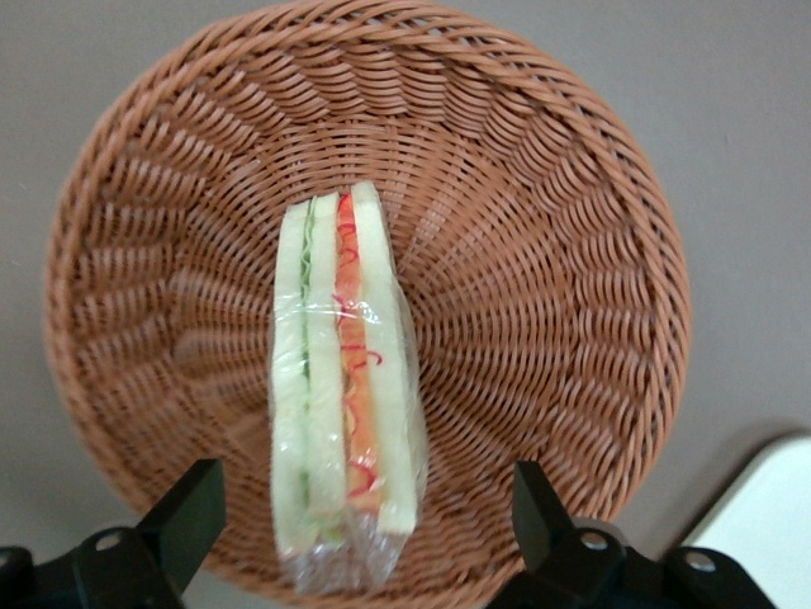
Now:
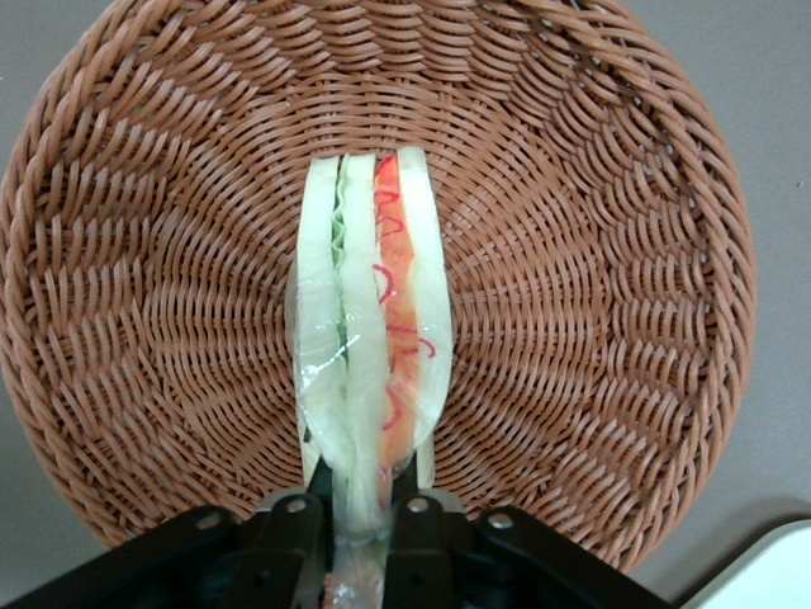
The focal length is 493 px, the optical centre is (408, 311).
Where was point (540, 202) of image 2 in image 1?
[490, 203]
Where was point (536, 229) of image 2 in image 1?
[491, 227]
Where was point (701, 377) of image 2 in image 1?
[651, 334]
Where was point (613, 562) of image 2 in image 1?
[606, 505]
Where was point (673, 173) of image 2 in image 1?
[591, 164]
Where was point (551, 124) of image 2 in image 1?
[486, 135]
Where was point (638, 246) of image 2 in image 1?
[581, 226]
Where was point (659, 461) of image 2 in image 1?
[631, 410]
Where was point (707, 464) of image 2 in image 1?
[671, 408]
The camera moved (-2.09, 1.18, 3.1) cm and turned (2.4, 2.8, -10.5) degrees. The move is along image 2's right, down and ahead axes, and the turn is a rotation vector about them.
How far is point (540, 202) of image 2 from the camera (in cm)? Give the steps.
In image 1: (490, 203)
Lens distortion: small
With the camera's turn undone = (490, 203) rotated by (-2.4, -2.8, 10.5) degrees = (481, 239)
Parallax in x = 481 - 540 = -59 px
Pixels from centre = 481 - 408 = 73 px
Depth = (focal length · move right - pixels from centre · move ahead) / parallax = (493 · (-2.09) - 73 · 3.1) / (-59) = (-1030.37 - 226.3) / (-59) = -1256.67 / (-59) = 21.3 cm
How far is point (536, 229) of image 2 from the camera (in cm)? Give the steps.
In image 1: (491, 227)
Lens distortion: small
With the camera's turn undone = (491, 227) rotated by (-2.4, -2.8, 10.5) degrees = (478, 263)
Parallax in x = 478 - 536 = -58 px
Pixels from centre = 478 - 408 = 70 px
Depth = (focal length · move right - pixels from centre · move ahead) / parallax = (493 · (-2.09) - 70 · 3.1) / (-58) = (-1030.37 - 217) / (-58) = -1247.37 / (-58) = 21.5 cm
